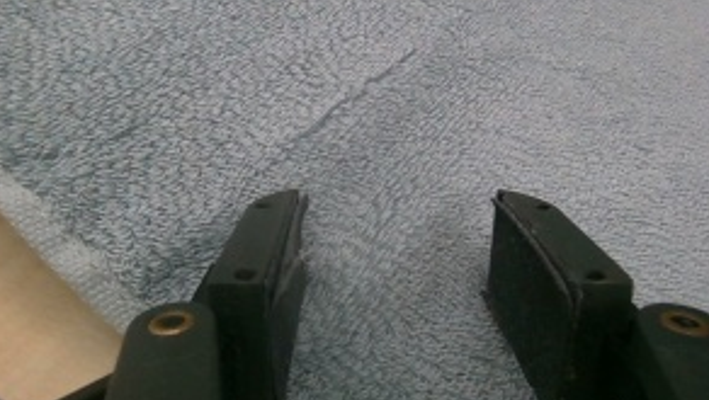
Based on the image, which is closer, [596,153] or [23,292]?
[23,292]

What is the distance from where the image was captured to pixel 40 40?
0.413 feet

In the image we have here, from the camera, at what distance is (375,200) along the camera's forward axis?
0.405ft

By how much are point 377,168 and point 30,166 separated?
0.075 metres

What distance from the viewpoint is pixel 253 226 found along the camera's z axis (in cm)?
8.8

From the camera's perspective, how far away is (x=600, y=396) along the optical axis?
76 millimetres

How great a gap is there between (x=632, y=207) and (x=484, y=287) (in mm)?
65

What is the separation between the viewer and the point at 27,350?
0.103m

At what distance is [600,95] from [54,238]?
0.165 metres

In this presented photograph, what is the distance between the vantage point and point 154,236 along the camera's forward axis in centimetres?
9.8

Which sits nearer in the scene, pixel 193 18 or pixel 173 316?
pixel 173 316

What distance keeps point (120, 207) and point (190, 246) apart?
0.016 meters

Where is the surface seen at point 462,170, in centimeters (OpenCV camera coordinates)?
(2.8, -0.8, 14.0)

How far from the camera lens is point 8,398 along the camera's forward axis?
0.321 feet

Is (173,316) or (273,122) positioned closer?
(173,316)

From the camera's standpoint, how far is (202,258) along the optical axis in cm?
9.9

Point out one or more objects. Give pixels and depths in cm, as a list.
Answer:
- towel (511, 66): 17.4 cm

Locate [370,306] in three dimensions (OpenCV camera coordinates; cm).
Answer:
(0.3, 2.1, 10.3)
